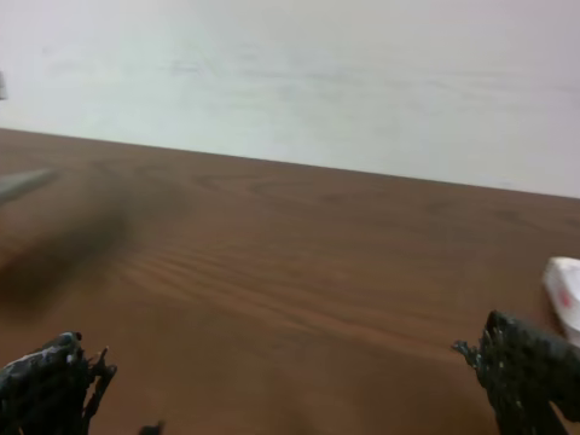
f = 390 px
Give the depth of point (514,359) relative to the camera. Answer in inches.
3.3

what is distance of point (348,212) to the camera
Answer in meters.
0.505

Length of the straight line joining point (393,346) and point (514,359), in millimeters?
247

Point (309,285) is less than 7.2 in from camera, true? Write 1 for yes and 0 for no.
0

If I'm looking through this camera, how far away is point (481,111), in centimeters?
53.0

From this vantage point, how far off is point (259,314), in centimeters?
34.5

